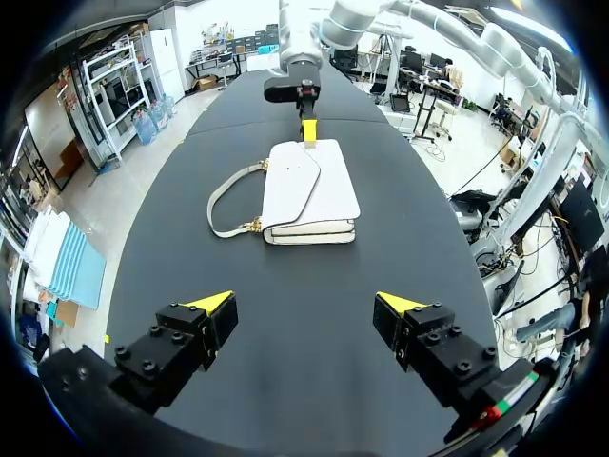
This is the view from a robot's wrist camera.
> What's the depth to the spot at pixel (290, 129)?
510 millimeters
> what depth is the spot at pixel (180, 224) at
325 millimeters
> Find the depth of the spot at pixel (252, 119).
561 millimeters
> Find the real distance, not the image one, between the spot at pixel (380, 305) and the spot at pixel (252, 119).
635 millimeters
